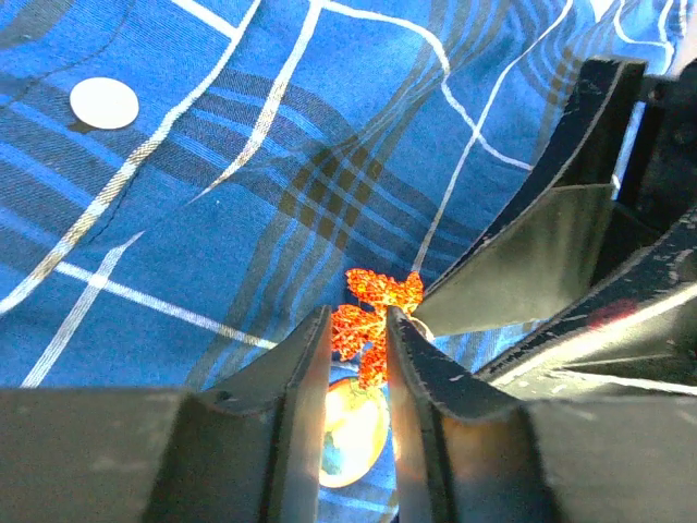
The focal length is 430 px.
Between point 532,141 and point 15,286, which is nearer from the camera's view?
point 15,286

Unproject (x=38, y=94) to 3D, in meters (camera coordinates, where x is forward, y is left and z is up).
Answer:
(0.087, 0.065, 0.035)

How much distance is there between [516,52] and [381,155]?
8.9 cm

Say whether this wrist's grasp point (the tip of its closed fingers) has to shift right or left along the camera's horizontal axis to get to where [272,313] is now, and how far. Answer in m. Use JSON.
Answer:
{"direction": "left", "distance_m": 0.029}

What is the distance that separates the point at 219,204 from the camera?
5.11 inches

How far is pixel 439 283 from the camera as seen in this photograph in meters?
0.163

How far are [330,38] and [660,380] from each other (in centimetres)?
13.9

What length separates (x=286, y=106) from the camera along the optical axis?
4.46 inches

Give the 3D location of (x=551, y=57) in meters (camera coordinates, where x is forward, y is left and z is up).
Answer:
(0.222, -0.104, 0.108)

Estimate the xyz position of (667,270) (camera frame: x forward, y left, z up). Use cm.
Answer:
(10.5, -7.8, -0.2)

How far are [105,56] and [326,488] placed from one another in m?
0.164

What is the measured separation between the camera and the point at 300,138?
0.119 meters

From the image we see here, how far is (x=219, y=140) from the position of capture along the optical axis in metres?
0.104

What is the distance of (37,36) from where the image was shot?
9.7 cm

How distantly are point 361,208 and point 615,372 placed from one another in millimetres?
99

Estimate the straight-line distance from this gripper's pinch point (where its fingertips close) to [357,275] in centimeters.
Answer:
2.1

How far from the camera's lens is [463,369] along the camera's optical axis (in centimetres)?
9.1

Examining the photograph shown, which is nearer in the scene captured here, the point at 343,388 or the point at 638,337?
the point at 638,337

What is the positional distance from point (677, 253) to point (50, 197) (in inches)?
5.58

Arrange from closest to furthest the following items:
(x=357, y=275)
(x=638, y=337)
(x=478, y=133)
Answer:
(x=638, y=337)
(x=357, y=275)
(x=478, y=133)

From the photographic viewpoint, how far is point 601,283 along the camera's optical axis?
119mm

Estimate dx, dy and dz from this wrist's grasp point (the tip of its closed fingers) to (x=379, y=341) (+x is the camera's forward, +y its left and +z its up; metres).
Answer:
(0.013, -0.009, -0.011)

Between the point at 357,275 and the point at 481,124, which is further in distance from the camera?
the point at 481,124

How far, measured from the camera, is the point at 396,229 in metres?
0.176

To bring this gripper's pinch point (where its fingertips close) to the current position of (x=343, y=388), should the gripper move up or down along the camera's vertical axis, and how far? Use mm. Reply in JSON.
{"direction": "down", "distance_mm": 31}

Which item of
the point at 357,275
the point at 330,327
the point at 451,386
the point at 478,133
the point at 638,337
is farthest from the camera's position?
the point at 478,133

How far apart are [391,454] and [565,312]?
0.106m
